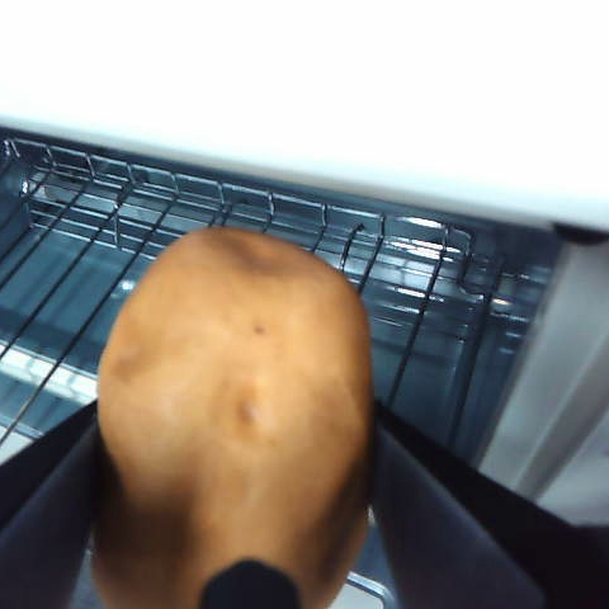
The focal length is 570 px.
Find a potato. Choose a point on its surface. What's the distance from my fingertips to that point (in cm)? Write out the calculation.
Where the fingertips would meet: pixel (242, 412), depth ≈ 13.4 cm
Potato: pixel (236, 392), depth ≈ 10.0 cm
Ahead = object depth − fingertip depth = 10.0 − 13.4 = -3.4 cm
Right of the fingertips ≈ -0.1 cm
Down from the fingertips ≈ -1.0 cm
Distance = √(ahead² + right² + down²) = √((-3.4)² + (-0.1)² + (-1.0)²) = 3.5 cm
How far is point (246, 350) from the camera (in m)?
0.10
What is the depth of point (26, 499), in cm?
8.7
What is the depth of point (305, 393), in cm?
10.2
